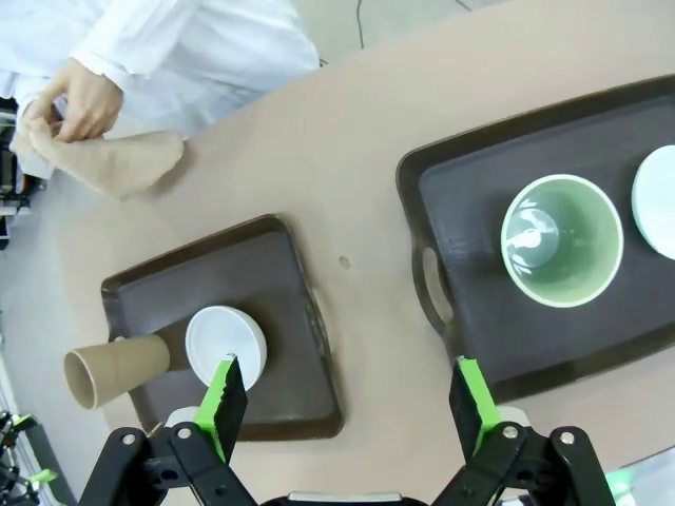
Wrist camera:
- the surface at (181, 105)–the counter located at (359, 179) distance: 31.9 cm
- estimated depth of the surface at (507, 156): 37.3 cm
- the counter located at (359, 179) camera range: 43.4 cm
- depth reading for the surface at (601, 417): 35.5 cm
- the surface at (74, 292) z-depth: 64.1 cm
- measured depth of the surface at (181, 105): 52.9 cm
